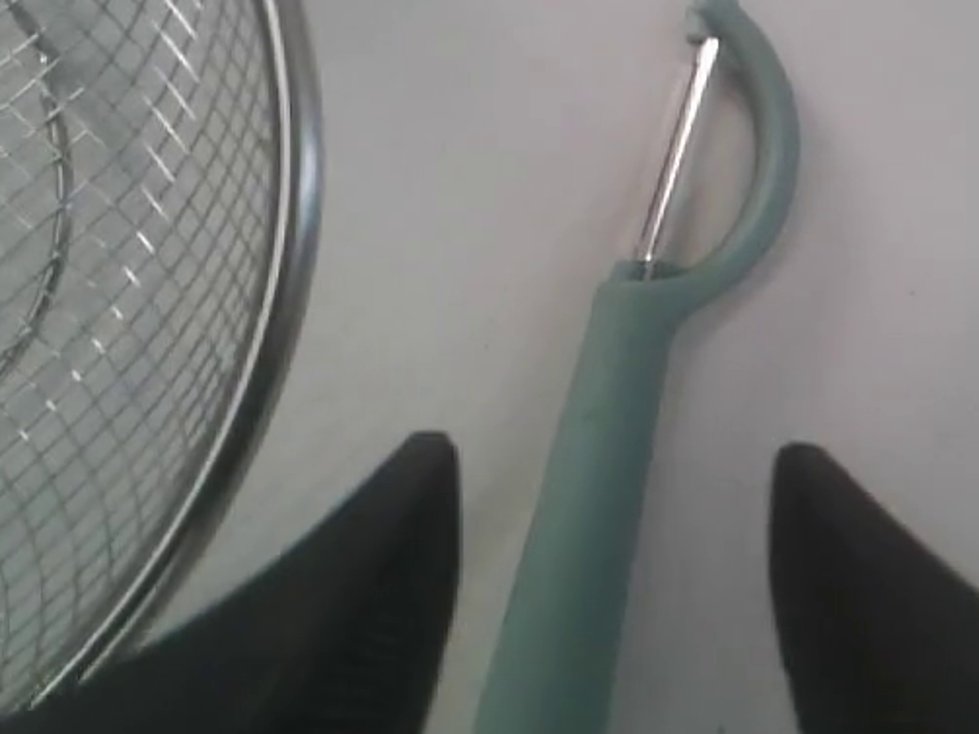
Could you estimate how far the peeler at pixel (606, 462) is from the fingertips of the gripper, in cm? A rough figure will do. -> Roughly 6 cm.
